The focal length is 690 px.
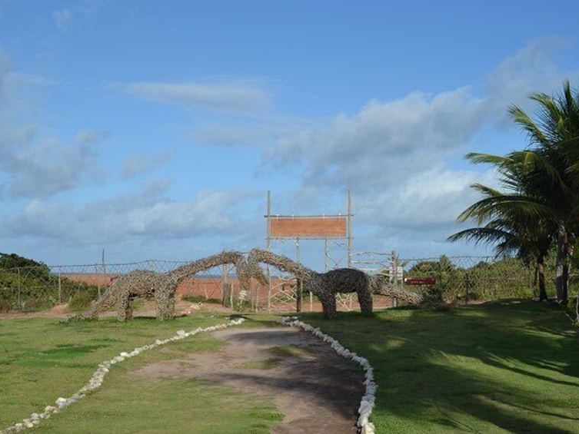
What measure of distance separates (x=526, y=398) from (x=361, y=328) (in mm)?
9071

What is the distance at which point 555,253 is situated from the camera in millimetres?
25538

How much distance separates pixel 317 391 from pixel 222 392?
1.63m

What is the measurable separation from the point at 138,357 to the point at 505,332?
28.9ft

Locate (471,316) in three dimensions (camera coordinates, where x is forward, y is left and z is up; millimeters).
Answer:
(20445, -5396, -2962)

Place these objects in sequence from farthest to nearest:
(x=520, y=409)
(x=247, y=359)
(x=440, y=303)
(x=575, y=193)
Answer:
(x=440, y=303), (x=575, y=193), (x=247, y=359), (x=520, y=409)

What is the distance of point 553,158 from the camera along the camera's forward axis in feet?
69.1

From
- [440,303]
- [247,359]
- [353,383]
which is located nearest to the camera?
[353,383]

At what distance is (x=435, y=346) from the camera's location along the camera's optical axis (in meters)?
15.2

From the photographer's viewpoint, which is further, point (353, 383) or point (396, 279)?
point (396, 279)

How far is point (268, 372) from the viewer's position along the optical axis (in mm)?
13643

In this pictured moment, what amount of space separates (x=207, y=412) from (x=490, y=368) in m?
5.81

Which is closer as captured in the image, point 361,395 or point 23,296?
point 361,395

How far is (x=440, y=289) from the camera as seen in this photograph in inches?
1124

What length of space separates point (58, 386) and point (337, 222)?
2070 cm

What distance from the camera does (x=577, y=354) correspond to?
14.0 m

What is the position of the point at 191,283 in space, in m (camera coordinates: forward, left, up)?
(34.34, 4.90, -3.32)

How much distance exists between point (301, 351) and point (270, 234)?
51.6 feet

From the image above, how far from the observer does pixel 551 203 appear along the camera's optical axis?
21.2m

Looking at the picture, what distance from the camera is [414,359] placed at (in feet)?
45.1

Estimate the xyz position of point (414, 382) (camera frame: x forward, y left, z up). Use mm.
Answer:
(11601, -2096, -2784)

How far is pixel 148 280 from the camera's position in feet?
74.0

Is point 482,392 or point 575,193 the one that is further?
point 575,193
